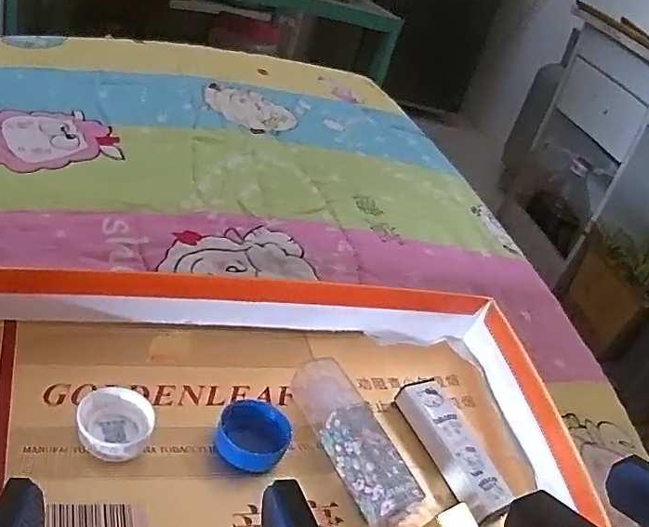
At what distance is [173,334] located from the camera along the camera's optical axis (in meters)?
0.263

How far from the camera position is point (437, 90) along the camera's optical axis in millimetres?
2391

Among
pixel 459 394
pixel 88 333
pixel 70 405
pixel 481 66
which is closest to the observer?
pixel 70 405

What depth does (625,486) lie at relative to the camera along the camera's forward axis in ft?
0.533

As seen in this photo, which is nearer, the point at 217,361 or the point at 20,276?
the point at 20,276

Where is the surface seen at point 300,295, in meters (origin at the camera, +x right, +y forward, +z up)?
(-0.012, 0.283, -0.015)

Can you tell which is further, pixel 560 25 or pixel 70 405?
pixel 560 25

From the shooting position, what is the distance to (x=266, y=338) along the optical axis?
11.18 inches

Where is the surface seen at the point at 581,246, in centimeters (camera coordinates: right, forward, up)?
(70.7, 145.2, 6.5)

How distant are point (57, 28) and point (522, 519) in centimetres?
191.2

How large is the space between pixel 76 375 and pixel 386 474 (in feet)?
0.447

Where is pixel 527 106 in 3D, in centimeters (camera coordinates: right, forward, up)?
(73.8, 188.9, 55.3)

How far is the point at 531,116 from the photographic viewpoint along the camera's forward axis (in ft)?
6.009

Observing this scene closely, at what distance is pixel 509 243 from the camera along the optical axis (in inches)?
19.15

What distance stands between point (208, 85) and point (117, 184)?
0.758ft

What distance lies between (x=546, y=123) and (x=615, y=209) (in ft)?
1.133

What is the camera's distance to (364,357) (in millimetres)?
300

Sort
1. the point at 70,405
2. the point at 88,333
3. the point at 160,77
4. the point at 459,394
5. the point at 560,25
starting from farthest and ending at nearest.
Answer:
1. the point at 560,25
2. the point at 160,77
3. the point at 459,394
4. the point at 88,333
5. the point at 70,405

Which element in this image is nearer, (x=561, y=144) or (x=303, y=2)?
(x=303, y=2)

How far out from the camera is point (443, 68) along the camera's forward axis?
2.329 meters

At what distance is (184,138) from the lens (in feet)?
1.425

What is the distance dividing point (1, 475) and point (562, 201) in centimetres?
169.9

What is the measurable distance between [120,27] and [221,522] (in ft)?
5.976
